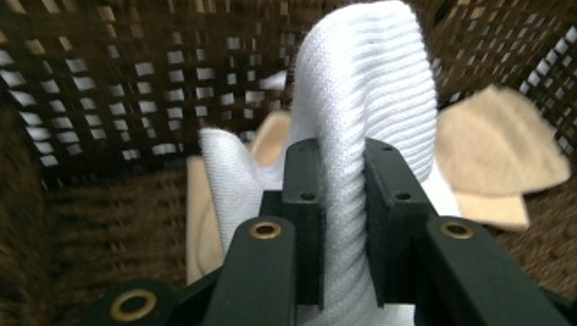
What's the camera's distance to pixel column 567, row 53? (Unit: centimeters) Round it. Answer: Around 29 cm.
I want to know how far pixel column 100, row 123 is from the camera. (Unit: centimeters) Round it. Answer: I'd say 19 cm.
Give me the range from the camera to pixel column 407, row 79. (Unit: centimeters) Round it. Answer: Its depth is about 13 cm.
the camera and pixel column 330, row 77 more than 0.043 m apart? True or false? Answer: true
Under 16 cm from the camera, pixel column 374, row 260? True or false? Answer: true
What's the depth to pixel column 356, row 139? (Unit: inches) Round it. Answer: Approximately 4 in.
